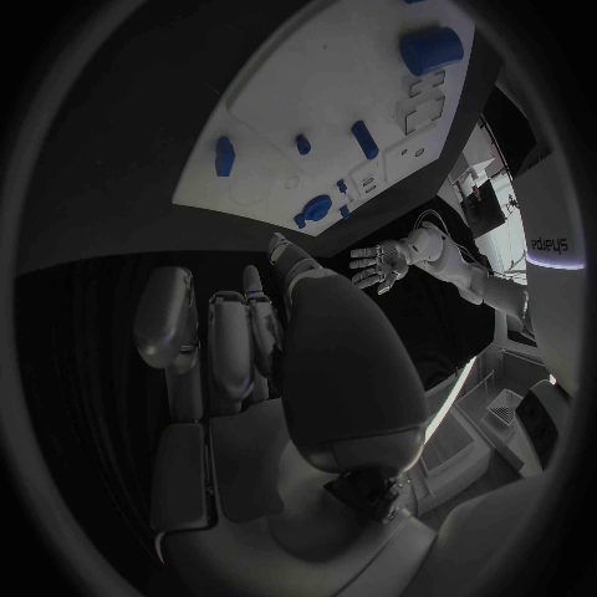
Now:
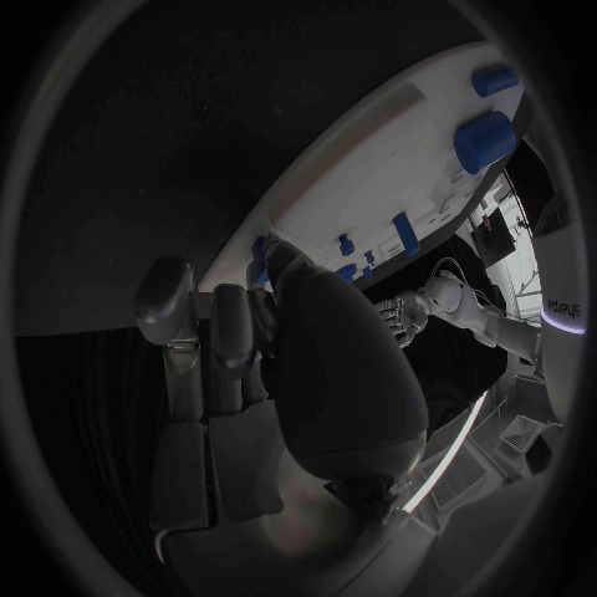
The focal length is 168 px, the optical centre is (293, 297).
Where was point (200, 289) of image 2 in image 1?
[173, 201]
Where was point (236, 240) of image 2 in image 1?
[202, 139]
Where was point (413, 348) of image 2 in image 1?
[398, 308]
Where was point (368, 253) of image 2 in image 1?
[340, 182]
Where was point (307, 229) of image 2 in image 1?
[262, 122]
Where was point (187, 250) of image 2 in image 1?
[160, 152]
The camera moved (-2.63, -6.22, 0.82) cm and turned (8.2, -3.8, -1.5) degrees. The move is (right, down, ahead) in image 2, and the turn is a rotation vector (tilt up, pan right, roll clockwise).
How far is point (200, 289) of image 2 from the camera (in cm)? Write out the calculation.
Same point in image 1: (173, 201)
Lens distortion: too large to triangulate
Depth by eye ≈ 16.3 cm
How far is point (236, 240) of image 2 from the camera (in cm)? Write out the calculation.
Same point in image 1: (202, 139)
Lens distortion: too large to triangulate
Depth by eye ≈ 12.4 cm
